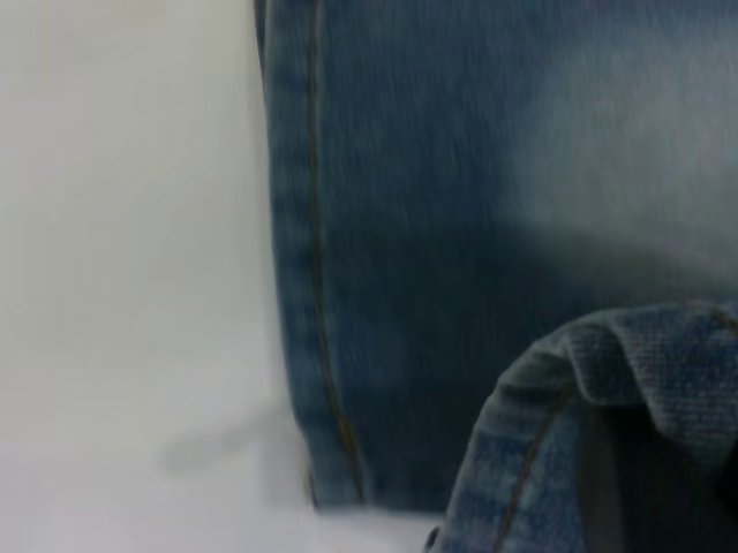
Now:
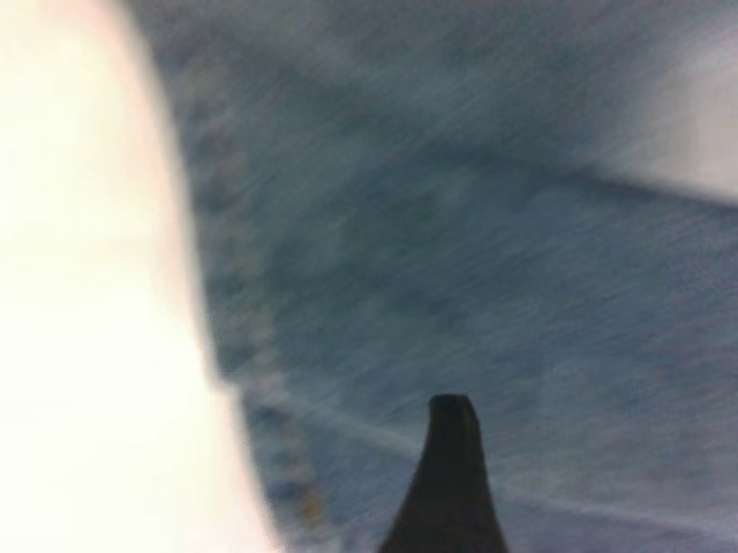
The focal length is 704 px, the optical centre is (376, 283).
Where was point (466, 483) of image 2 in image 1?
on the gripper
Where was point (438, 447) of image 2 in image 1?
on the gripper
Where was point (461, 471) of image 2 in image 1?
on the gripper
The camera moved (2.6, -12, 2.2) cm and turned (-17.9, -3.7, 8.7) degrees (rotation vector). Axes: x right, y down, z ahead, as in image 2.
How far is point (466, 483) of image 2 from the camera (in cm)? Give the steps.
Match in image 1: it moves with the camera, so can't triangulate
Estimated depth ~ 9.6 cm
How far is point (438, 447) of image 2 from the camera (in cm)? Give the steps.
Match in image 1: it moves with the camera, so can't triangulate
Estimated depth ~ 10.5 cm
